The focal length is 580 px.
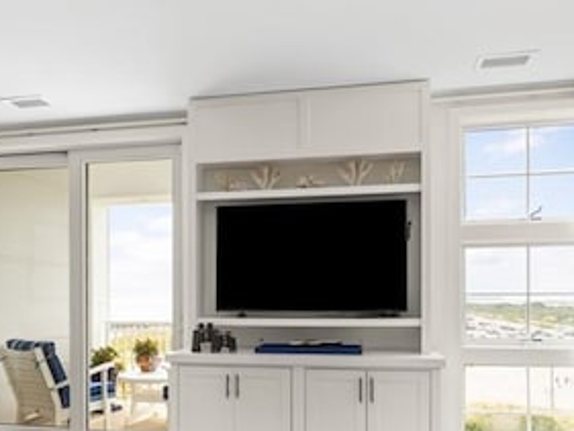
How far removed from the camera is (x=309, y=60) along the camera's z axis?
3.23m

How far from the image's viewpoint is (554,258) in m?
3.61

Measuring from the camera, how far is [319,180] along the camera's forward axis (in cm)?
377

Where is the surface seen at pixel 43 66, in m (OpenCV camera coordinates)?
(-1.32, -0.78, 3.23)

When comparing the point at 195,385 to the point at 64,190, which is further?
the point at 64,190

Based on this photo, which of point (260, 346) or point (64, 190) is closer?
point (260, 346)

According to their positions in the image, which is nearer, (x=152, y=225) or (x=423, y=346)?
(x=423, y=346)

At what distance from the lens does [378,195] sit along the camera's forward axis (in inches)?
142

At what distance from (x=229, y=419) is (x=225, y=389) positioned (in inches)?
7.2

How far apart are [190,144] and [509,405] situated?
259cm

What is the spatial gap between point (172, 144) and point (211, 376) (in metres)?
1.71

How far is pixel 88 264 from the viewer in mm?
4223

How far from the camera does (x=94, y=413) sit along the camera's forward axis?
4.11 metres

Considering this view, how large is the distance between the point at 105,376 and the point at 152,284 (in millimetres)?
791

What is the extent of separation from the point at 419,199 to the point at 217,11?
1.67 metres

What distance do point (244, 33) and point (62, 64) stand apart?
1.05 meters

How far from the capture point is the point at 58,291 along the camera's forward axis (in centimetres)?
426

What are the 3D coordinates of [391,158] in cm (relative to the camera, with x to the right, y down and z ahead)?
(64, -33, 371)

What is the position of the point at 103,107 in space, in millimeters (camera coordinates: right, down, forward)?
(-1222, -694, 3935)

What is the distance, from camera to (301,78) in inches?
137

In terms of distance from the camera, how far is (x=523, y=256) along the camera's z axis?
364 centimetres
